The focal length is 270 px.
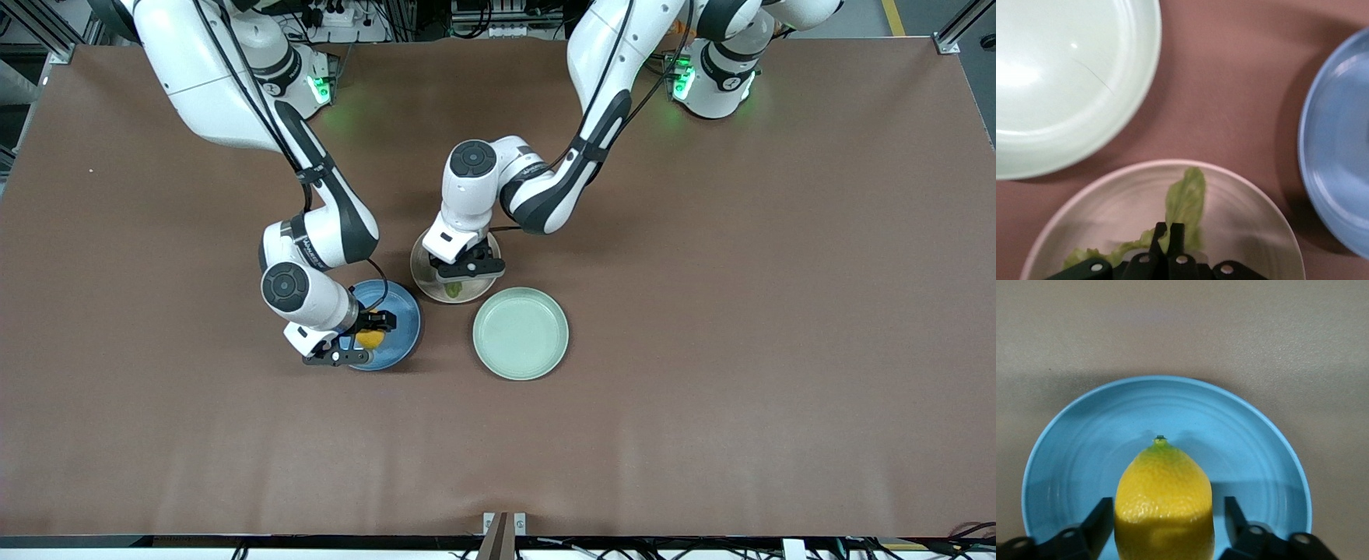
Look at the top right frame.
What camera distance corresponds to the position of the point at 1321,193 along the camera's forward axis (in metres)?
0.22

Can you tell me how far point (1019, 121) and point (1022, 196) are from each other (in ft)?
0.17

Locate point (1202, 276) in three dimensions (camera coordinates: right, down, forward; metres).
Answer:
(0.009, 0.057, 0.112)

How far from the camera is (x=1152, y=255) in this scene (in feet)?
0.40

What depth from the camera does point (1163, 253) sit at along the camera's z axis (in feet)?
0.43

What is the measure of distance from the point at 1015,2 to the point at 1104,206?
5.95 inches

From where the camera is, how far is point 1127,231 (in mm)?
194

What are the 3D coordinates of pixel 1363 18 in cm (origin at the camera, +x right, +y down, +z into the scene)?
(15.6, -10.5, 23.3)

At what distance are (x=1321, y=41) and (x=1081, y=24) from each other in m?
0.19

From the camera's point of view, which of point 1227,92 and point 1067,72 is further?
point 1227,92

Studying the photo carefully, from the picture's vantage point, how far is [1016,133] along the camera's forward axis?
18.3cm

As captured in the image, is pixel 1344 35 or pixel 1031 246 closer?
pixel 1031 246

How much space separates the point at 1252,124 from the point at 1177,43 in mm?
86

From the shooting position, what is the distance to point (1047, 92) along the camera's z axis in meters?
0.19

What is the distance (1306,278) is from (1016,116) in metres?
0.26

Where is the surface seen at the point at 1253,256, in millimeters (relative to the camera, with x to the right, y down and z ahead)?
(55, 91, 209)

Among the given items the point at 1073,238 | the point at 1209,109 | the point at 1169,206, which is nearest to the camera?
the point at 1169,206

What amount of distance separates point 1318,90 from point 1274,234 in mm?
119

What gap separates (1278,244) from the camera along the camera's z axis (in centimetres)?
20.9

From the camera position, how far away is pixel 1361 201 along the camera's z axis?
0.748 ft

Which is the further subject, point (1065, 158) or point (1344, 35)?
point (1344, 35)

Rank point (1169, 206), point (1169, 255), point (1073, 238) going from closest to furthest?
1. point (1169, 255)
2. point (1169, 206)
3. point (1073, 238)

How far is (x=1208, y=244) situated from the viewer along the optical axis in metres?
0.21
